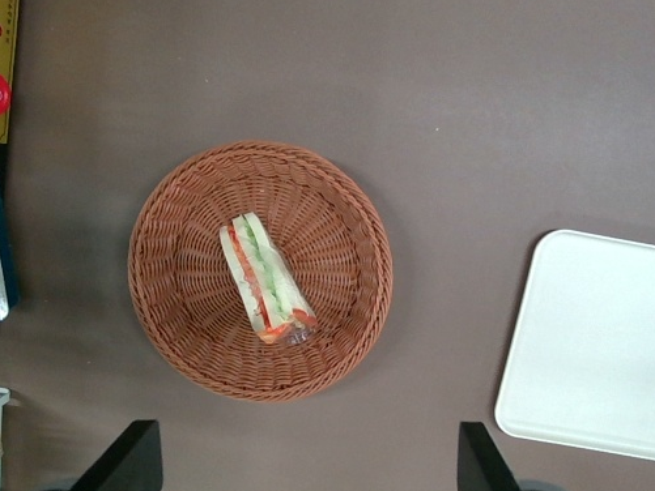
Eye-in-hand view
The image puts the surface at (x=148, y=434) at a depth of 13.9cm.
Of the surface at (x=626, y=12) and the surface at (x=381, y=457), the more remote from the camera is the surface at (x=381, y=457).
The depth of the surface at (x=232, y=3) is 57.8cm.
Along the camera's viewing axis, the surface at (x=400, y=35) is 56.8cm out.
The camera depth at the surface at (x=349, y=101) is 58.1cm.
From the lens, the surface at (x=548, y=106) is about 56.4cm away.
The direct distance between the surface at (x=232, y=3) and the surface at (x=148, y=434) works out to 54.6cm.
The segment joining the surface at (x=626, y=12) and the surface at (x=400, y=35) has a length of 24.7cm.
